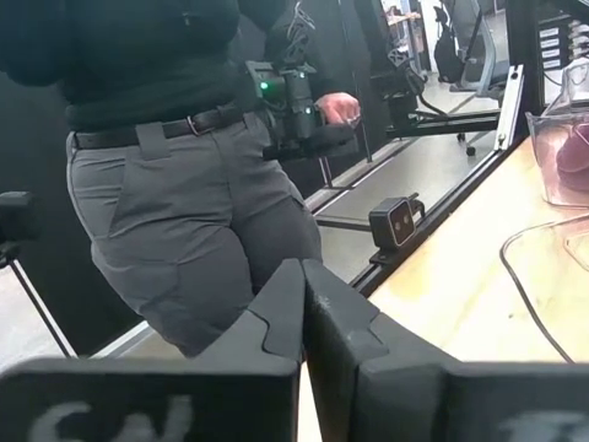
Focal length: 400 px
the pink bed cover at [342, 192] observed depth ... no pink bed cover in view
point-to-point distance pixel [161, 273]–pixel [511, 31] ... 70.8cm
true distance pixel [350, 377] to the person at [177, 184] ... 57.1cm
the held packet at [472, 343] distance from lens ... not in view
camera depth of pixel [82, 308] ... 200.6cm
